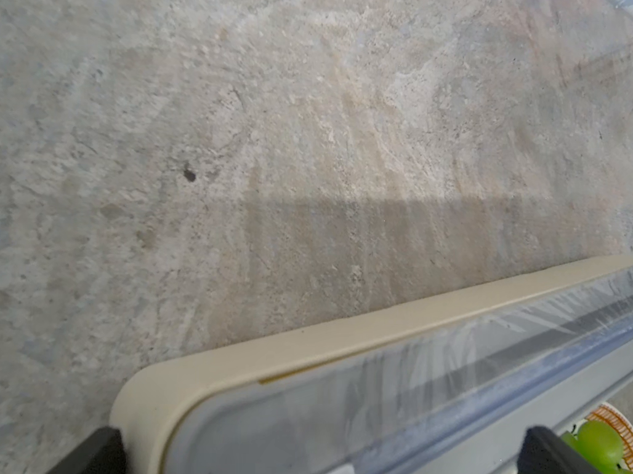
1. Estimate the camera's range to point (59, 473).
8.1 cm.
